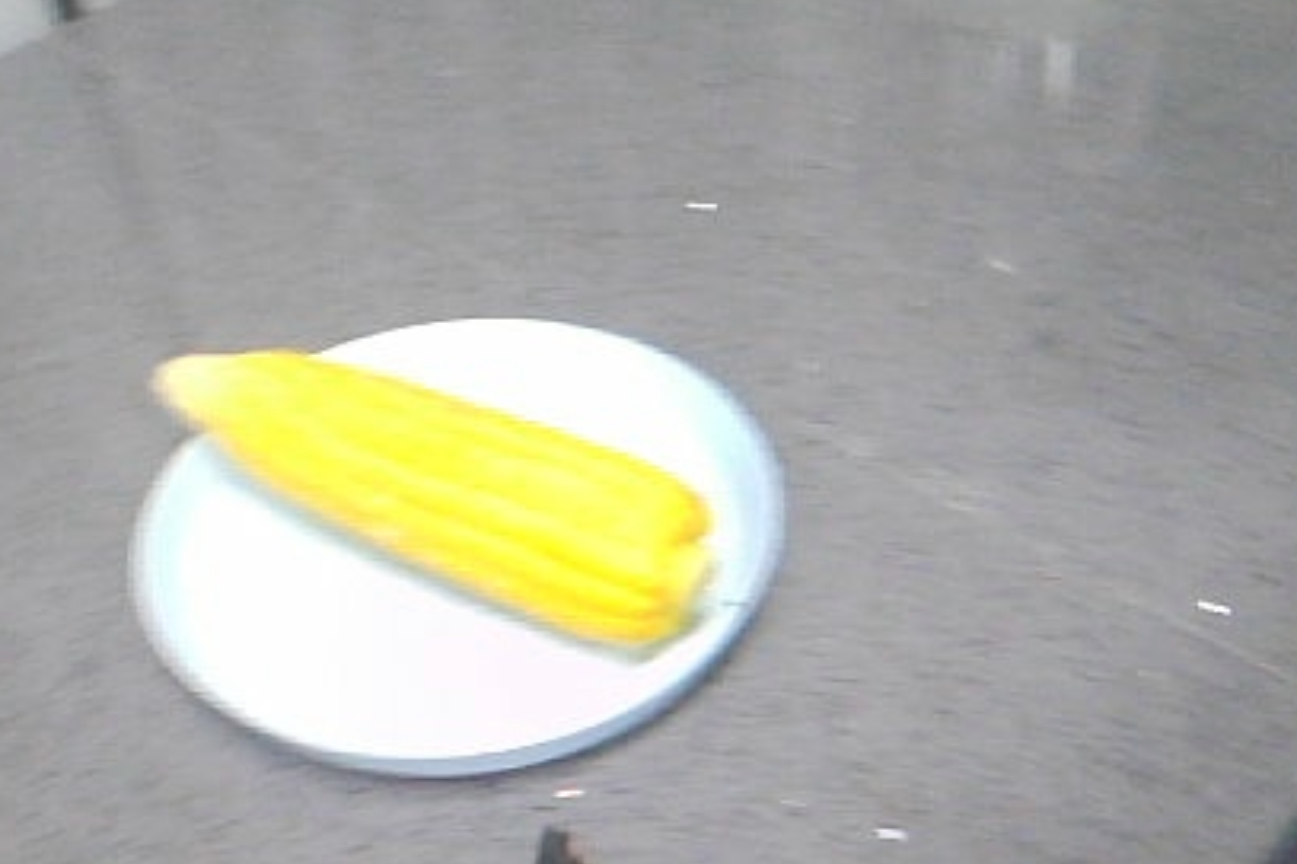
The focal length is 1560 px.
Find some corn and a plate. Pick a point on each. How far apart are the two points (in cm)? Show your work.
Corn: pixel (565, 530), depth ~ 40.3 cm
Plate: pixel (317, 642), depth ~ 43.8 cm
Difference across the image ~ 7.5 cm
Depth difference = 43.8 - 40.3 = 3.5 cm
Distance = sqrt(difference across the image**2 + depth difference**2) = sqrt(7.5**2 + 3.5**2) = 8.3 cm
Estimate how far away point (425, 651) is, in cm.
43.0
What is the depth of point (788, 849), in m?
0.377
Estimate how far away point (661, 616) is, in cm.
40.3
